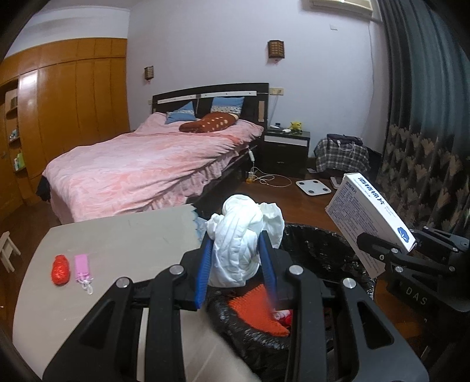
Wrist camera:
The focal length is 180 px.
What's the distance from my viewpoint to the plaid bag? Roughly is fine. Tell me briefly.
Along the camera's viewing axis, the plaid bag is 1.7 meters out.
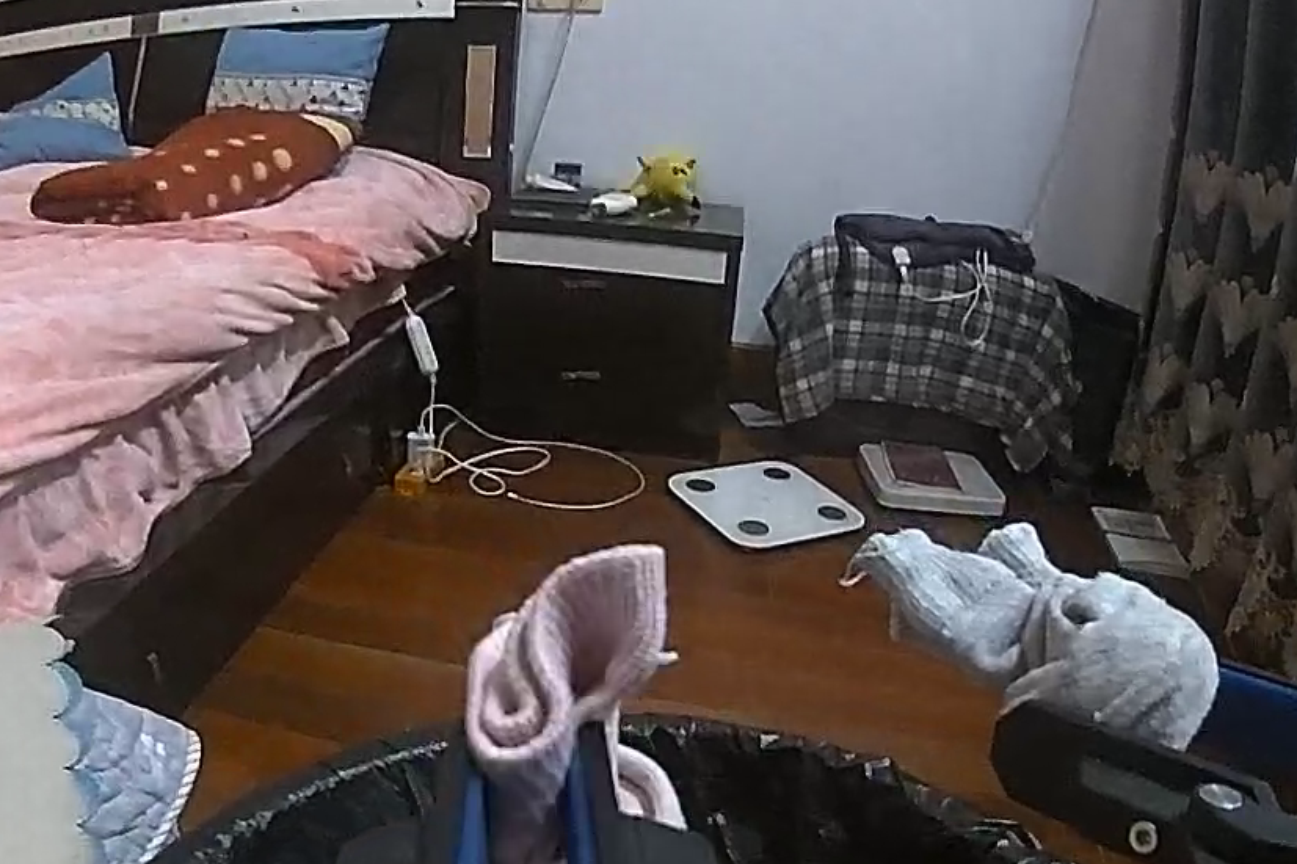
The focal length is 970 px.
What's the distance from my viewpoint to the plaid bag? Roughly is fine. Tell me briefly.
Along the camera's viewing axis, the plaid bag is 1.8 meters out.
